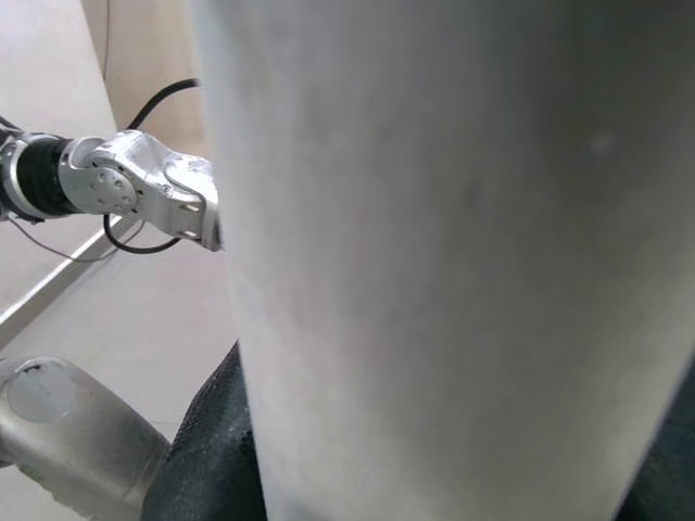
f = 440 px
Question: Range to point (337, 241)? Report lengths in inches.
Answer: 1.8 inches

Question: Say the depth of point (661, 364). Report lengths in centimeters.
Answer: 5.2 centimeters

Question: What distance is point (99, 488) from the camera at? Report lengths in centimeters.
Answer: 36.9 centimeters

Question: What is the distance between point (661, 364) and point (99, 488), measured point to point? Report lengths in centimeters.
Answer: 44.2 centimeters

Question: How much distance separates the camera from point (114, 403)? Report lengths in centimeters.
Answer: 40.6 centimeters

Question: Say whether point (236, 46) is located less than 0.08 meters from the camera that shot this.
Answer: Yes

